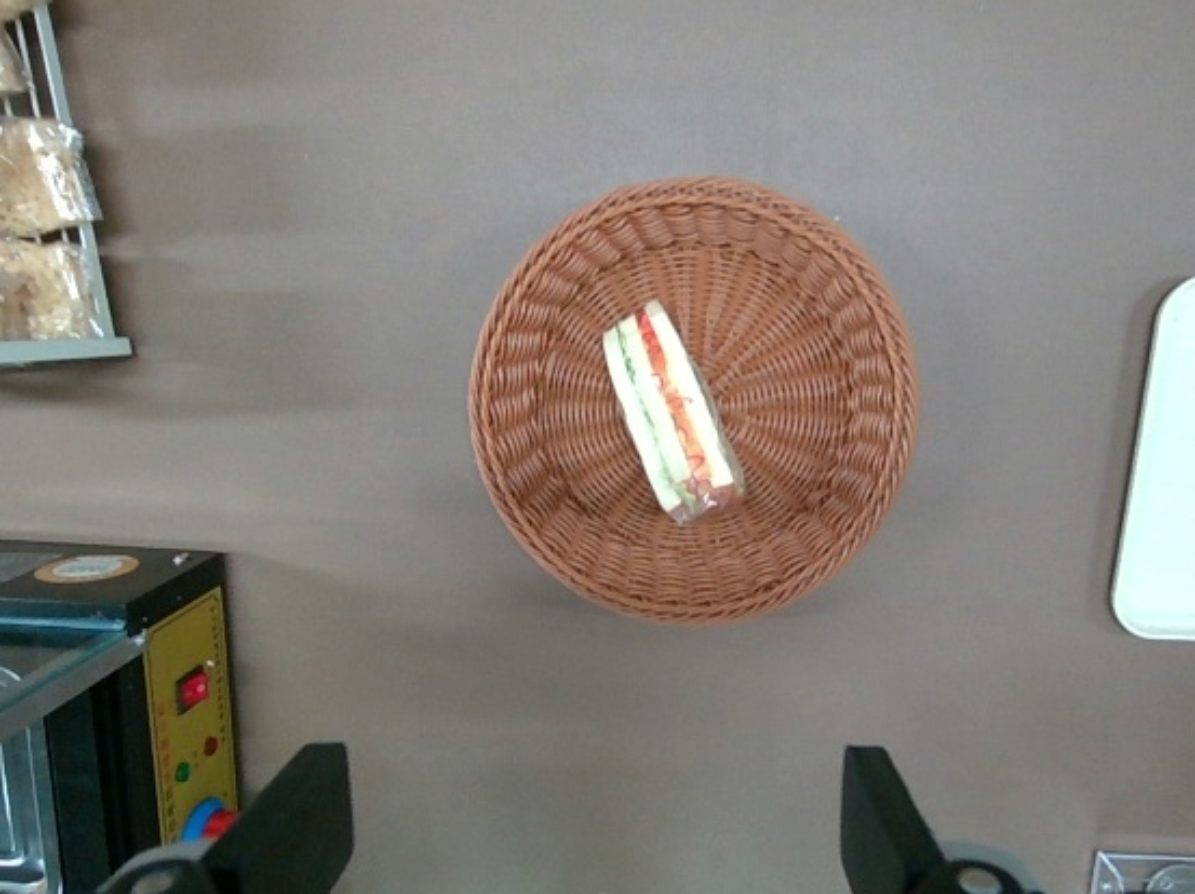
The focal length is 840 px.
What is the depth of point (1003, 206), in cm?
56.6
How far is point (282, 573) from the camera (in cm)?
63.9
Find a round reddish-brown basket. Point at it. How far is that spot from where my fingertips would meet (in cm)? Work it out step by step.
Where the fingertips would meet: pixel (602, 759), depth: about 16.3 cm
Round reddish-brown basket: pixel (791, 322), depth: about 57.5 cm
Ahead = object depth - fingertip depth = 57.5 - 16.3 = 41.2 cm
Right of the fingertips: about 9.9 cm
Down from the fingertips: about -16.8 cm
Total distance = sqrt(ahead^2 + right^2 + down^2) = sqrt(41.2^2 + 9.9^2 + (-16.8)^2) = 45.6 cm
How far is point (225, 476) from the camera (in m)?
0.623
